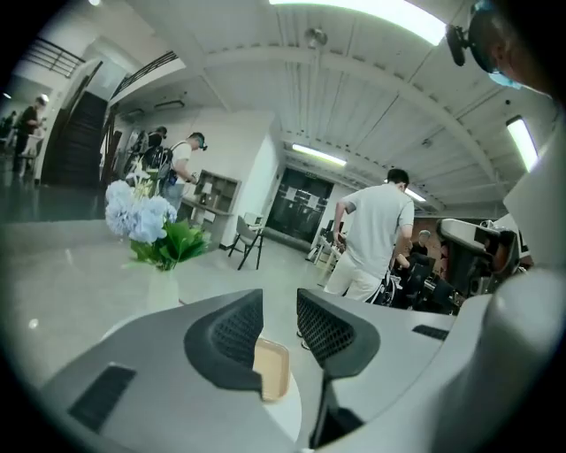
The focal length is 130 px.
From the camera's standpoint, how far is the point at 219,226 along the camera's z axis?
239.0cm

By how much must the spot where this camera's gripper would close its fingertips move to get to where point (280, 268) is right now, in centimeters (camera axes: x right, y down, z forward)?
(-6.5, 90.4, 279.6)

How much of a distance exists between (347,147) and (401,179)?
2677 millimetres

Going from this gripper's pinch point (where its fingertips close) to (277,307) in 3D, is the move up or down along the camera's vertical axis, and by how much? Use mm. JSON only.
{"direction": "down", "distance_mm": 1046}

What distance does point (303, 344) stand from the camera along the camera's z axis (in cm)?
113.0

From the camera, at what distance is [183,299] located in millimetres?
1143

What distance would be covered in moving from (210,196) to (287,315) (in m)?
2.47

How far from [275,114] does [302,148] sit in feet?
3.19

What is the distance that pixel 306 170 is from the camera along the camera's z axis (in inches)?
188.09

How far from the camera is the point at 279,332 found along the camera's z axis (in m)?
1.24

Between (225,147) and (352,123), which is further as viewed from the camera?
(225,147)

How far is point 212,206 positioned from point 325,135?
3020 mm

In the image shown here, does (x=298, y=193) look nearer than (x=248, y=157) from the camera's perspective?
No

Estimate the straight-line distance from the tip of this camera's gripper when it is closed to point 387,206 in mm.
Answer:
1060

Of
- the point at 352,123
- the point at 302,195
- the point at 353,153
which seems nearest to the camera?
the point at 352,123

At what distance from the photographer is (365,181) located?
4069 millimetres

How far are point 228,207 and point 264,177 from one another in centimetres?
143.2

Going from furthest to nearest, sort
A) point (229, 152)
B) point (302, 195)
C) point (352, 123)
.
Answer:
1. point (302, 195)
2. point (229, 152)
3. point (352, 123)

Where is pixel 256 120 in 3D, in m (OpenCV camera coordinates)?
(-0.567, -2.259, 2.418)

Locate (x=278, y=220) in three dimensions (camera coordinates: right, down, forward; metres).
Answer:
(-0.205, -0.197, 5.229)

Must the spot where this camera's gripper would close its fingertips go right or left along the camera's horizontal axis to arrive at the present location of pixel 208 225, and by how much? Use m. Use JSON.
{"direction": "left", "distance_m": 1.328}

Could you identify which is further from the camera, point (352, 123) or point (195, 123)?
point (195, 123)

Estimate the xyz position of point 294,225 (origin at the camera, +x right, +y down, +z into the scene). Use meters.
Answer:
(0.450, -0.022, 5.172)

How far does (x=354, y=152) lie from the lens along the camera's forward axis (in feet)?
9.92

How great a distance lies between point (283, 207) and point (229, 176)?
2884 mm

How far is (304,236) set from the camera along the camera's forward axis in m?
5.17

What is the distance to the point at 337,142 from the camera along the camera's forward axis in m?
2.91
